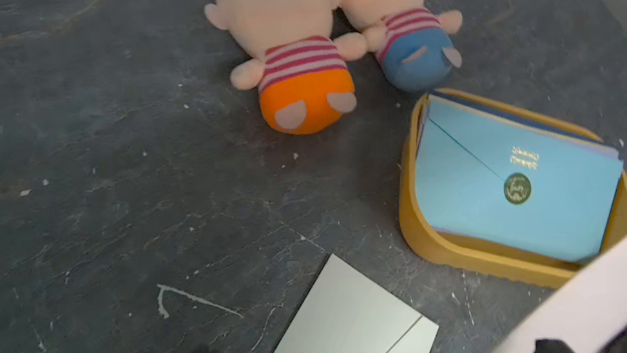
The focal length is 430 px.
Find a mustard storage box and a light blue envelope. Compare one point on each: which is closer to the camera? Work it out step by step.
Mustard storage box: at (476, 255), depth ≈ 36.6 cm
Light blue envelope: at (515, 185), depth ≈ 42.8 cm
Compare the depths: 36.6 < 42.8
Closer: mustard storage box
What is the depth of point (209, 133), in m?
0.41
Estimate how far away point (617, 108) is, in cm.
62.3
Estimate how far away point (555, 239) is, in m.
0.44
